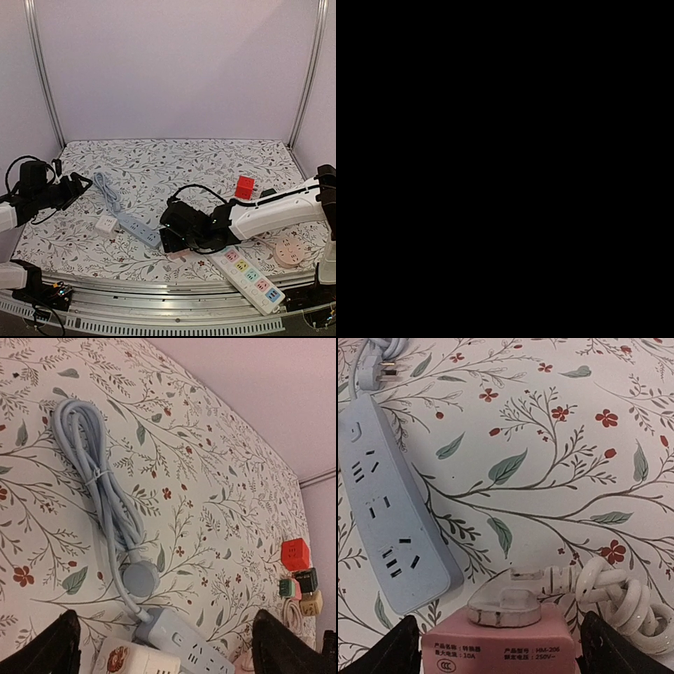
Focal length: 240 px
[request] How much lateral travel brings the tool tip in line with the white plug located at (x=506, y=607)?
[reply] 3 mm to the right
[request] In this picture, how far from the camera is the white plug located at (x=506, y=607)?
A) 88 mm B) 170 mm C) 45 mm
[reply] A
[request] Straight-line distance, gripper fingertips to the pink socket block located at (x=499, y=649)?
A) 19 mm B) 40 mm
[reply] A
